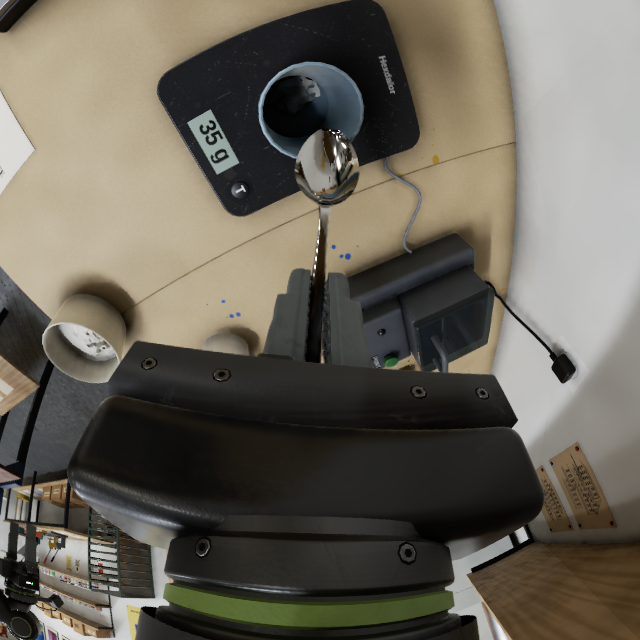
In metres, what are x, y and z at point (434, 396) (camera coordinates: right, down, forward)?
(0.030, 0.020, 0.073)

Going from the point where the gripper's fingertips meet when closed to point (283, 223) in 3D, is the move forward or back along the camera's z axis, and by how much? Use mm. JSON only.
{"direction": "forward", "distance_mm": 158}

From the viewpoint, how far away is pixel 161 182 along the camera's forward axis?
0.252 meters

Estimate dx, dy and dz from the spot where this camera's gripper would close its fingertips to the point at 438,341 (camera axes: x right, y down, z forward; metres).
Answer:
(0.141, 0.044, 0.169)

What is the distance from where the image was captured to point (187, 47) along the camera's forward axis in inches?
6.59

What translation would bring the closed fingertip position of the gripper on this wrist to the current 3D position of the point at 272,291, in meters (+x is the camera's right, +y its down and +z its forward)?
(-0.060, -0.019, 0.220)

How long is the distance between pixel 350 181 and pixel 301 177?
3.0cm

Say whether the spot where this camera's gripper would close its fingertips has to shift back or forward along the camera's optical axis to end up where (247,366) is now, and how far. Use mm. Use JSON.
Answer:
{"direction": "back", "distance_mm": 89}

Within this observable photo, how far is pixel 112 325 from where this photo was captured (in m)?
0.318

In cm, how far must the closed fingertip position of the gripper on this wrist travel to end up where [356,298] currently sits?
20.3

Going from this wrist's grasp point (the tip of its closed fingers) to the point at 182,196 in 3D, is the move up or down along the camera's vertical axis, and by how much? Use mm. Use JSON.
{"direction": "up", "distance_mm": 110}

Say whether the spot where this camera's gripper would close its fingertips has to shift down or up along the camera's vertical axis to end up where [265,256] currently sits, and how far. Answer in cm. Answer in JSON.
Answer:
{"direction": "up", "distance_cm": 5.7}

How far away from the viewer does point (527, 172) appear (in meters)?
0.303

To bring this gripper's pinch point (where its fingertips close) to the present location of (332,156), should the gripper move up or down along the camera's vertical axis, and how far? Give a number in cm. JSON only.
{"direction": "up", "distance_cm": 8.9}

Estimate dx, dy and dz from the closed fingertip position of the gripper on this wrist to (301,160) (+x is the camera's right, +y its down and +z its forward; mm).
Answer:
(-10, -81, 5)

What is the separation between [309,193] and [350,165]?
0.113 ft

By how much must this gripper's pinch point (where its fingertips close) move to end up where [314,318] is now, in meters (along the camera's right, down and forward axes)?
(-0.002, 0.018, -0.004)

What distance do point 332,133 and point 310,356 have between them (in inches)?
5.66

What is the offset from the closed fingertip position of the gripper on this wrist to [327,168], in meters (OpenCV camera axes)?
(0.006, -0.080, 0.013)

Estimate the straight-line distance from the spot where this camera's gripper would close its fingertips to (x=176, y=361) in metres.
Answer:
0.102
